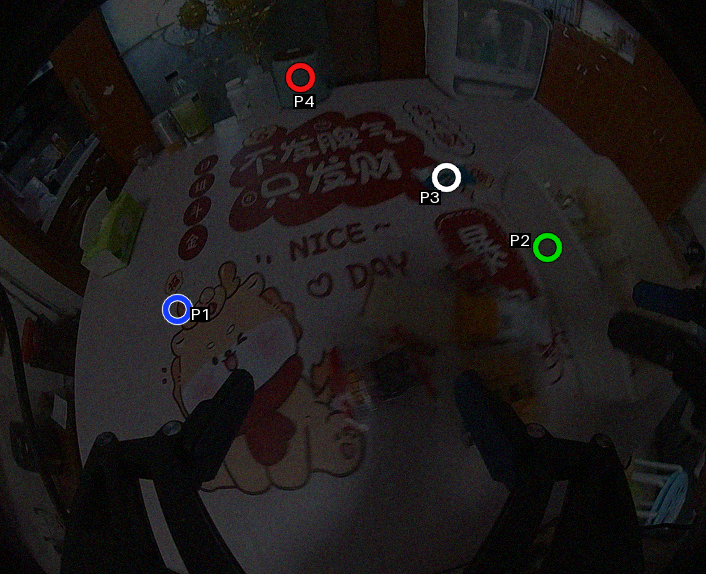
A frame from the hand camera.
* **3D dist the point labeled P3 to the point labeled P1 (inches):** 15
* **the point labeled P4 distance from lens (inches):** 16
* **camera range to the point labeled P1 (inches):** 12
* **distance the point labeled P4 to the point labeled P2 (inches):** 21
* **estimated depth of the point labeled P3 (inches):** 12
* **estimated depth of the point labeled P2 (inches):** 9
